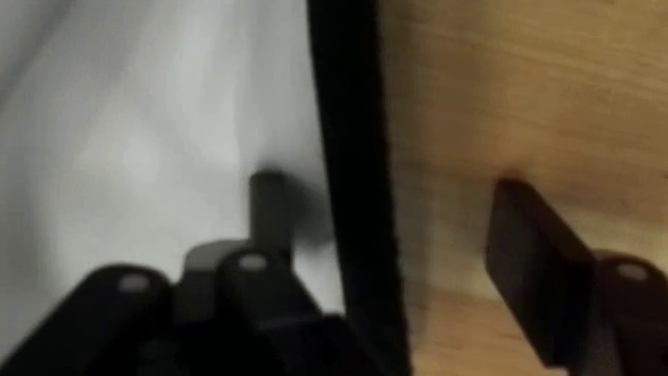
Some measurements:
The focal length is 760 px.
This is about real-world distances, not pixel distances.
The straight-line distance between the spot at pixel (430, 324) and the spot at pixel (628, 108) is 64mm.
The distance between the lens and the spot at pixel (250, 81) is 148mm.
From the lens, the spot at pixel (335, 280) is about 161mm away.
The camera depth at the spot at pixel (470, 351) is 185mm.
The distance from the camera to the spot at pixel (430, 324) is 181mm.
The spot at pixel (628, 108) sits 162mm from the camera.
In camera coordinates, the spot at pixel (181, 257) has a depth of 166mm.
